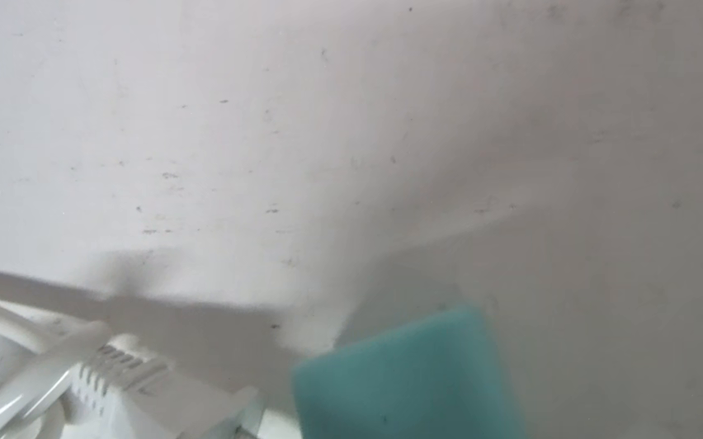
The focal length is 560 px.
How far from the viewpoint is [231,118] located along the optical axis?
149mm

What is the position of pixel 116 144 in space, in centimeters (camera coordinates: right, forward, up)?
(-6.7, 16.0, 2.1)

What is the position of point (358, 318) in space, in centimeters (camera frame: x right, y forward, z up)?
(0.2, 13.6, -2.2)

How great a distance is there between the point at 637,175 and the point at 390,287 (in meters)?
0.059

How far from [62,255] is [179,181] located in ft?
0.142

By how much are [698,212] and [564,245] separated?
2.7cm

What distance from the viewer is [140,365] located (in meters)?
0.136

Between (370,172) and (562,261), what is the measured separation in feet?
0.158

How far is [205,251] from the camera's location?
0.149m

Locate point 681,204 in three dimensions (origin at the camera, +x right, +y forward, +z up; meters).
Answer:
(0.069, 0.115, 0.003)

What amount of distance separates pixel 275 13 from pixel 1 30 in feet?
0.323

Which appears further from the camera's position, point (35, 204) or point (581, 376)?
point (35, 204)

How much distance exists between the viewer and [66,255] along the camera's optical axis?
0.538 feet

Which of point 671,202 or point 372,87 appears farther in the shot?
point 372,87

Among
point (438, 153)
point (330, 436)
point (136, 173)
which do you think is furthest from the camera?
point (136, 173)

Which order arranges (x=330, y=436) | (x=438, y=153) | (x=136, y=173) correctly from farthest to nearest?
1. (x=136, y=173)
2. (x=438, y=153)
3. (x=330, y=436)

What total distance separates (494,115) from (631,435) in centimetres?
6.9

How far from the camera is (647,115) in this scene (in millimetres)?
117

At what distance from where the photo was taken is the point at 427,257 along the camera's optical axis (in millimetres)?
131

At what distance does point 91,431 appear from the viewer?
0.159m

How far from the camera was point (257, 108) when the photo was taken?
0.146m

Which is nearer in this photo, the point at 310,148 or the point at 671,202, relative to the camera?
the point at 671,202

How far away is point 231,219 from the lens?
14.7 cm
